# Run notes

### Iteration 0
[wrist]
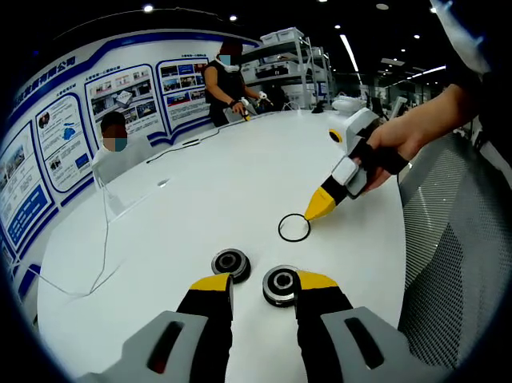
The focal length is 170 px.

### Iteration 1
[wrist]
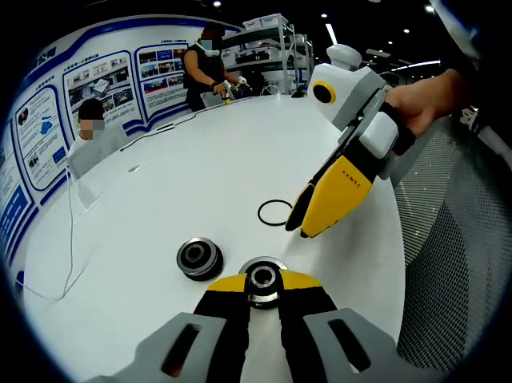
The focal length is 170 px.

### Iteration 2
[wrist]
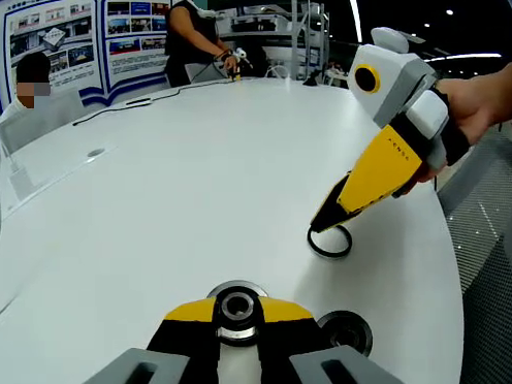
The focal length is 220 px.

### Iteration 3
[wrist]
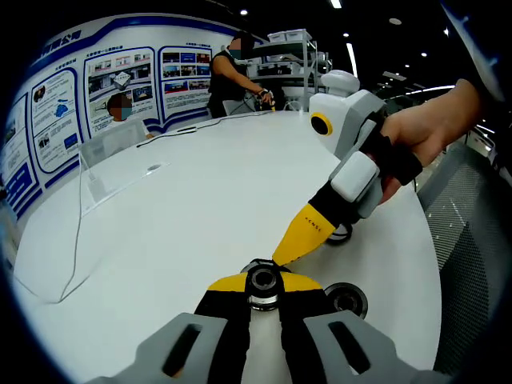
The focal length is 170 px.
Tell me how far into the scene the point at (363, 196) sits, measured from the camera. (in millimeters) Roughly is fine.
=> 103
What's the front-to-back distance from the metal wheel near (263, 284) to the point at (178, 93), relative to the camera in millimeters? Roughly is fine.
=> 1674
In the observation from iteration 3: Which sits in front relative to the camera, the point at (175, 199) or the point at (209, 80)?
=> point at (175, 199)
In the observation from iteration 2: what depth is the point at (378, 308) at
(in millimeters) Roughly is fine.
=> 131
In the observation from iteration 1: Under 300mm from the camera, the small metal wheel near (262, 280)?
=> Yes.
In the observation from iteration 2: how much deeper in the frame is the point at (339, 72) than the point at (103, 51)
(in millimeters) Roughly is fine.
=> 3342
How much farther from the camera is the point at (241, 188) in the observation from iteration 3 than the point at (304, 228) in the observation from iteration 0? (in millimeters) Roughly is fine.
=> 45
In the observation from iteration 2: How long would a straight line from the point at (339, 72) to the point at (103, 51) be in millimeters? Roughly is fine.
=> 5178
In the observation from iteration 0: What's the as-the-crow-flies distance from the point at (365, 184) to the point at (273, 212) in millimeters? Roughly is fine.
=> 147
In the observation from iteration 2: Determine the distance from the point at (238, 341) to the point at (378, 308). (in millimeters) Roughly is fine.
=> 108
